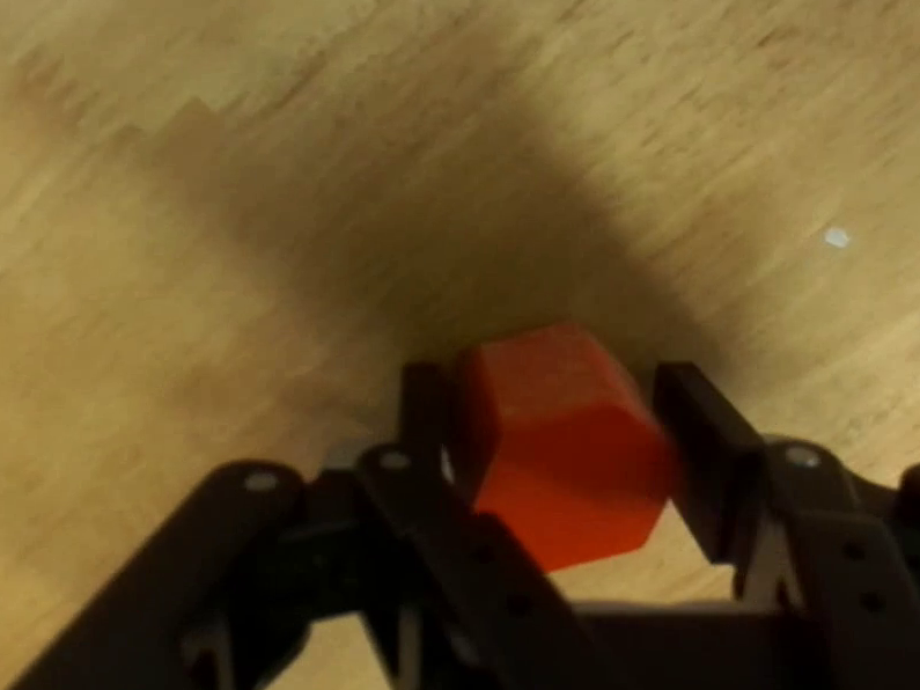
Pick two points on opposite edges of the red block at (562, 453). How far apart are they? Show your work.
Physical size: about 4.3 cm
Opposite edges: (530, 331), (592, 561)
Size in the image = sqrt((592 - 530)^2 + (561 - 331)^2) = 238 px
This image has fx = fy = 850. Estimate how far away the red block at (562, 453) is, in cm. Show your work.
Depth = focal length * physical size / size in the image = 850 * 4.3 / 238 = 15.4 cm
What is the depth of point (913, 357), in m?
0.176
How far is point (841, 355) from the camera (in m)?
0.174
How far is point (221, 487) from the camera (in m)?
0.115
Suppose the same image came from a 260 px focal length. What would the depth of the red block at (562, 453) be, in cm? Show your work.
Depth = focal length * physical size / size in the image = 260 * 4.3 / 238 = 4.7 cm
